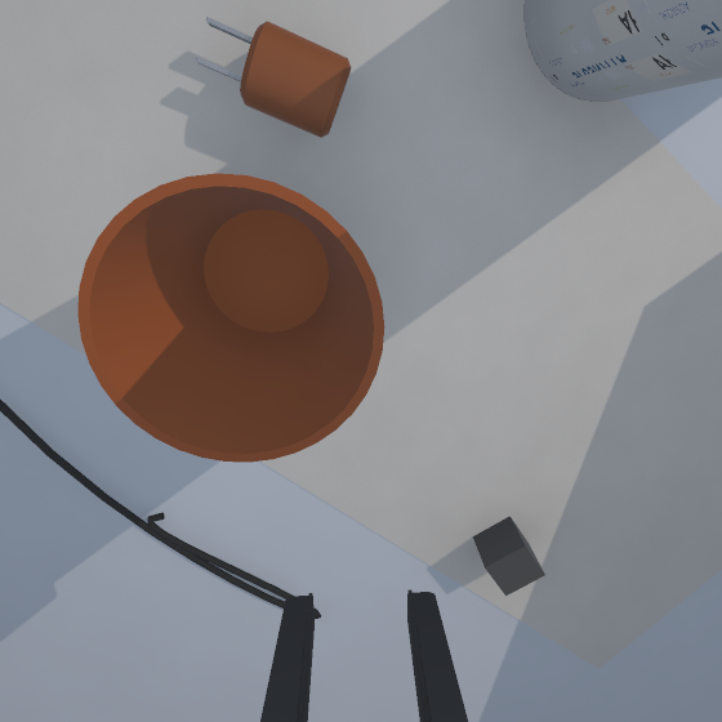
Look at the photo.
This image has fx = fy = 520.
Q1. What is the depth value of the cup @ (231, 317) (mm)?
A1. 224 millimetres

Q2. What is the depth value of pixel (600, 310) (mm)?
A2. 238 millimetres

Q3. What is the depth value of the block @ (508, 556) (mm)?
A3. 257 millimetres

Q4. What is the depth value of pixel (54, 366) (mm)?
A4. 232 millimetres

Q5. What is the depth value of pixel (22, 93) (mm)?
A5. 193 millimetres

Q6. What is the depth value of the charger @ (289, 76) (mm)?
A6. 172 millimetres

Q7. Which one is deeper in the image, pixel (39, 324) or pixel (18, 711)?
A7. pixel (18, 711)

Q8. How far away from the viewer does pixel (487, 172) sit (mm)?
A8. 213 millimetres

